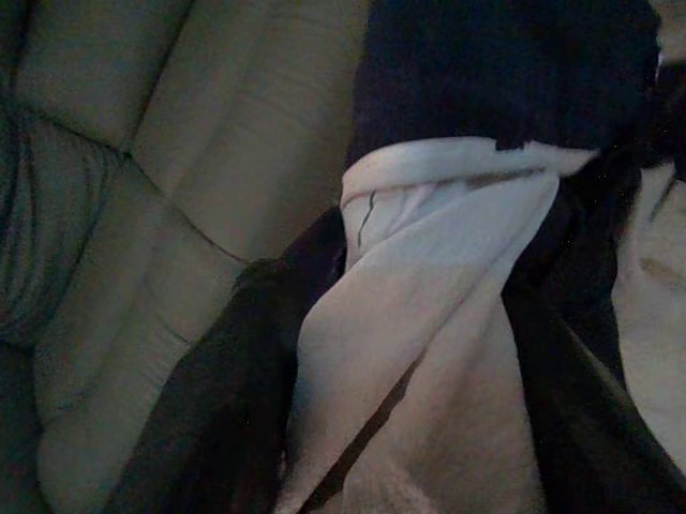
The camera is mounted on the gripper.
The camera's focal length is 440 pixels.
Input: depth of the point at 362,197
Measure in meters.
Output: 0.075 meters
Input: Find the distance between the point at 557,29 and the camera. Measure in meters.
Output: 0.084 meters
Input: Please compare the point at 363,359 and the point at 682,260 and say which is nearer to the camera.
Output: the point at 363,359
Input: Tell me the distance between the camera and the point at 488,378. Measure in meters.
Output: 0.062 meters
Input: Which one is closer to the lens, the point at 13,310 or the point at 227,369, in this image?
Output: the point at 227,369
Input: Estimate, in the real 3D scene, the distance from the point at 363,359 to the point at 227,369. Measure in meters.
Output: 0.019 meters
